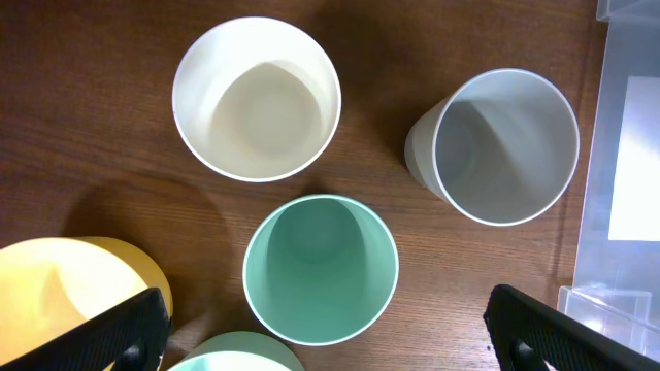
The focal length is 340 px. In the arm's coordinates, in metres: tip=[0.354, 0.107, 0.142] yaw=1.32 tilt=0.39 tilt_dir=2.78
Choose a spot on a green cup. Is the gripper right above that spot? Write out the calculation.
Green cup: pixel (322, 257)
Spot straight below the gripper: (319, 218)
Error right in the image: about 0.002 m
Error up in the image: about -0.028 m
Image right, in the arm's axes = (cos(yaw), sin(yaw)) = (cos(1.32), sin(1.32)) = (0.248, 0.969)
Image up, in the arm's axes = (-sin(yaw), cos(yaw)) = (-0.969, 0.248)
Move = error right * image right + error up * image up = 0.002 * (0.248, 0.969) + (-0.028) * (-0.969, 0.248) = (0.028, -0.005) m
Goal = tip + move = (0.354, 0.107) + (0.028, -0.005) = (0.382, 0.102) m
Distance to move = sqrt(0.028^2 + (-0.005)^2) = 0.028 m
Lined up (within 0.02 m)? 0.028 >= 0.02, so no
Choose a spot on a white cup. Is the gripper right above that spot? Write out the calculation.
White cup: pixel (493, 140)
Spot straight below the gripper: (319, 218)
Error right in the image: about 0.118 m
Error up in the image: about 0.058 m
Image right, in the arm's axes = (cos(yaw), sin(yaw)) = (cos(1.32), sin(1.32)) = (0.248, 0.969)
Image up, in the arm's axes = (-sin(yaw), cos(yaw)) = (-0.969, 0.248)
Move = error right * image right + error up * image up = 0.118 * (0.248, 0.969) + 0.058 * (-0.969, 0.248) = (-0.027, 0.129) m
Goal = tip + move = (0.354, 0.107) + (-0.027, 0.129) = (0.327, 0.236) m
Distance to move = sqrt((-0.027)^2 + 0.129^2) = 0.132 m
Lined up (within 0.02 m)? 0.132 >= 0.02, so no
